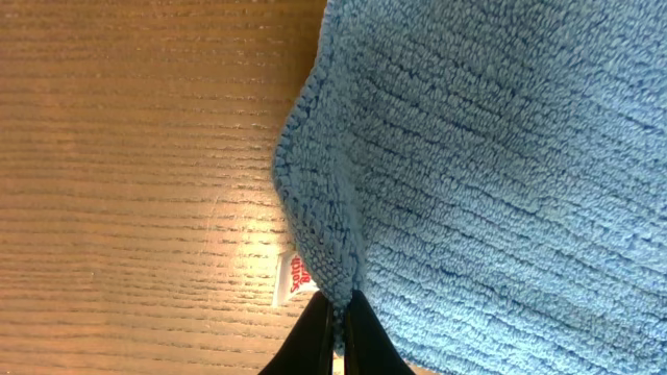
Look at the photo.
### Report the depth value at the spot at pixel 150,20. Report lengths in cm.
From the lens, the spot at pixel 150,20 is about 9.8 cm away.

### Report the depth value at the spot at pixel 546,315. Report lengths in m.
The distance between the lens and the spot at pixel 546,315 is 0.112 m.

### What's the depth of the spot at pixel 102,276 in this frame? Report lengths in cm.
The distance between the lens and the spot at pixel 102,276 is 12.3 cm.

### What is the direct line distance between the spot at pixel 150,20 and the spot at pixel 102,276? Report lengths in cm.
A string stretched from the spot at pixel 150,20 to the spot at pixel 102,276 would measure 9.1 cm.

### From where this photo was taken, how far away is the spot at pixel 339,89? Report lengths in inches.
The estimated depth of the spot at pixel 339,89 from the camera is 3.8 in.

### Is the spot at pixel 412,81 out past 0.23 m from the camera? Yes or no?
no

